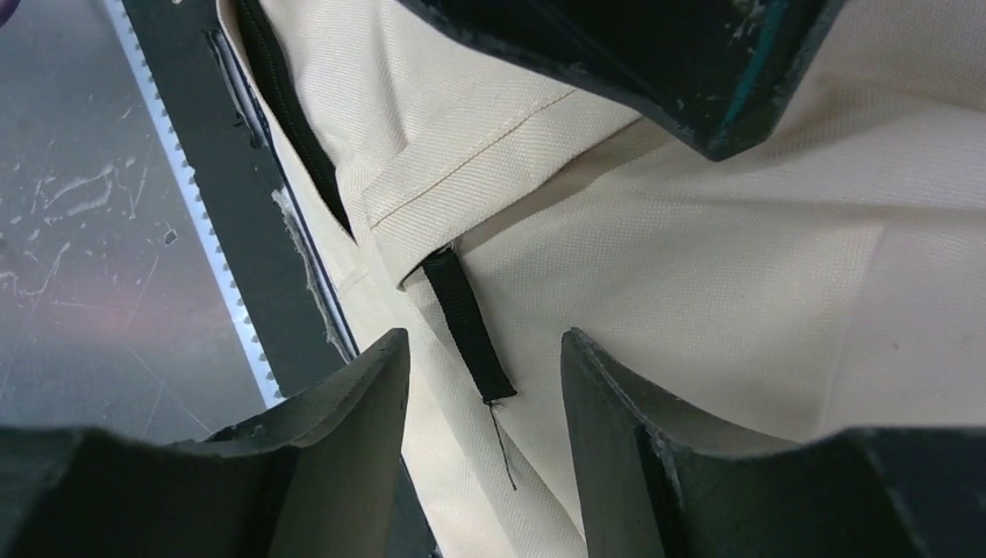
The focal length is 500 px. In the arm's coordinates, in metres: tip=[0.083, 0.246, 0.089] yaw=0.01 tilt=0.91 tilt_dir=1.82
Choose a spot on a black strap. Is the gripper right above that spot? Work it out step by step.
Black strap: pixel (443, 266)
Going straight down, the gripper lands at: (488, 335)
Gap right in the image ≈ -0.012 m
Gap up in the image ≈ 0.021 m
Image right, in the arm's axes = (cos(yaw), sin(yaw)) = (cos(0.01), sin(0.01)) = (1.000, 0.010)
Image up, in the arm's axes = (-sin(yaw), cos(yaw)) = (-0.010, 1.000)
Move = gap right · image right + gap up · image up = -0.012 · (1.000, 0.010) + 0.021 · (-0.010, 1.000) = (-0.012, 0.021) m
Target = tip + move = (0.083, 0.246) + (-0.012, 0.021) = (0.071, 0.267) m
Distance to move = √((-0.012)² + 0.021²) = 0.024 m
Lined up (within 0.02 m)? 0.024 ≥ 0.02, so no
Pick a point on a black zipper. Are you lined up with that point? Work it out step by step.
Black zipper: pixel (265, 57)
Going straight down, the gripper lands at: (488, 335)
Gap right in the image ≈ -0.090 m
Gap up in the image ≈ 0.100 m
Image right, in the arm's axes = (cos(yaw), sin(yaw)) = (cos(0.01), sin(0.01)) = (1.000, 0.010)
Image up, in the arm's axes = (-sin(yaw), cos(yaw)) = (-0.010, 1.000)
Move = gap right · image right + gap up · image up = -0.090 · (1.000, 0.010) + 0.100 · (-0.010, 1.000) = (-0.091, 0.099) m
Target = tip + move = (0.083, 0.246) + (-0.091, 0.099) = (-0.008, 0.345) m
Distance to move = √((-0.091)² + 0.099²) = 0.134 m
Lined up (within 0.02 m)? 0.134 ≥ 0.02, so no
